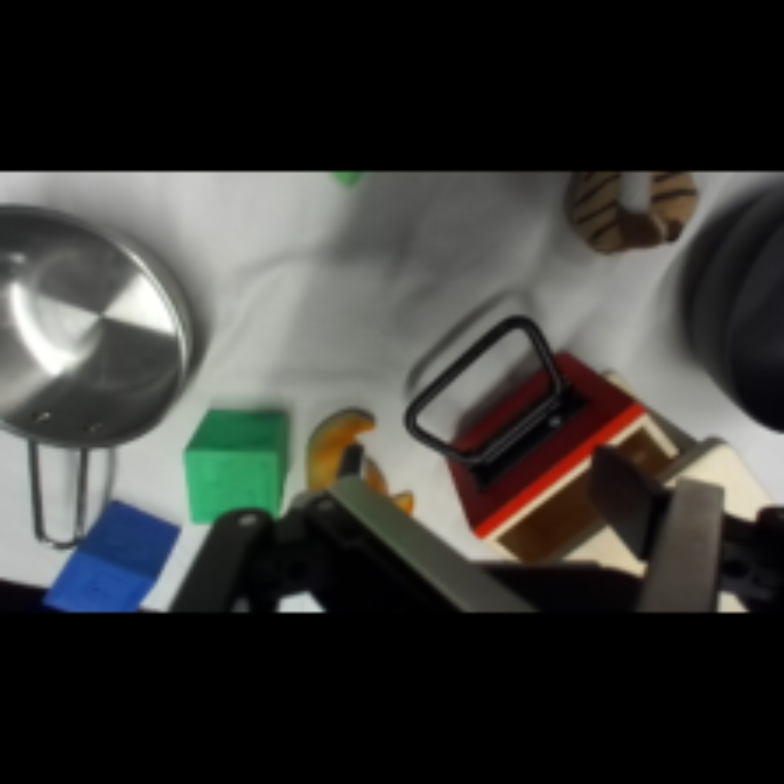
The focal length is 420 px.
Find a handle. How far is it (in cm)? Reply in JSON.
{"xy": [498, 442], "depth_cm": 27.6}
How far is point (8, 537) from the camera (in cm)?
32.7
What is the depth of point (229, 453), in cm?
26.2
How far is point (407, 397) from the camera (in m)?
0.31
